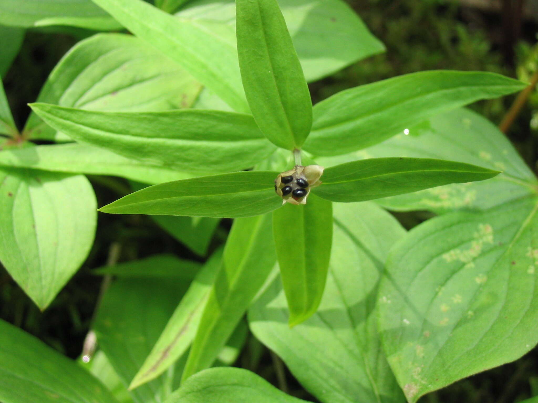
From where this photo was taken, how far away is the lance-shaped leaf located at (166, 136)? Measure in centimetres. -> 10 cm
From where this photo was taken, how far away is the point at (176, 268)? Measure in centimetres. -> 15 cm
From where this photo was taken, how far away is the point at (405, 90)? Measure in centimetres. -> 11 cm
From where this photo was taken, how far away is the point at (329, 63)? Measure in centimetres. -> 14 cm
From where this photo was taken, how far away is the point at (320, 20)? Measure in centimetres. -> 14 cm
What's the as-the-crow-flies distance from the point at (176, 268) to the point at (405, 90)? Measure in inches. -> 3 in
